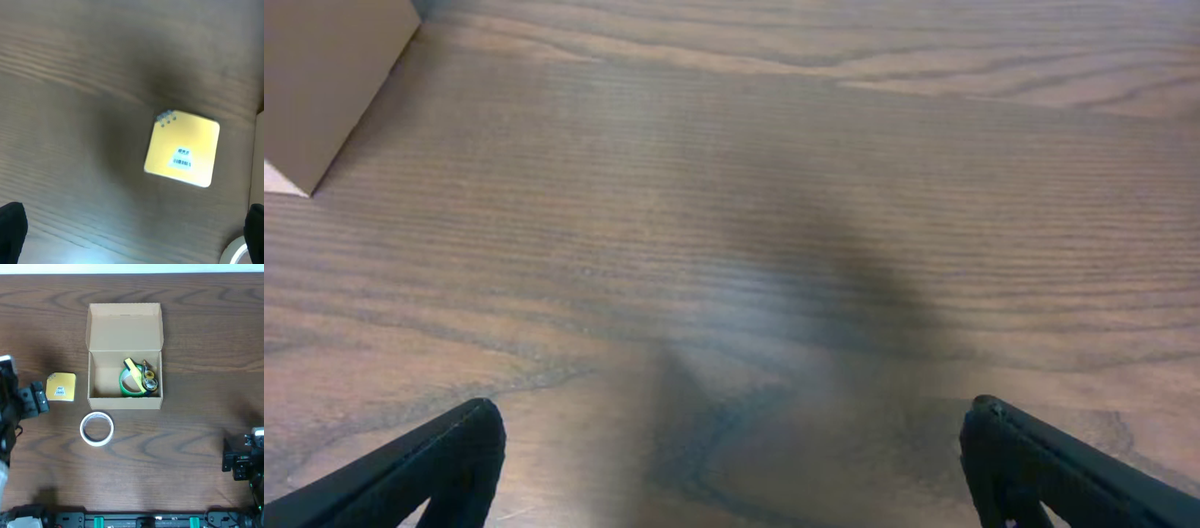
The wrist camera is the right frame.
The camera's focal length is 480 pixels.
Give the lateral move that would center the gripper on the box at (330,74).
Left: 0.190 metres.

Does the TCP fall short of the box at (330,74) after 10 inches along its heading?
No.

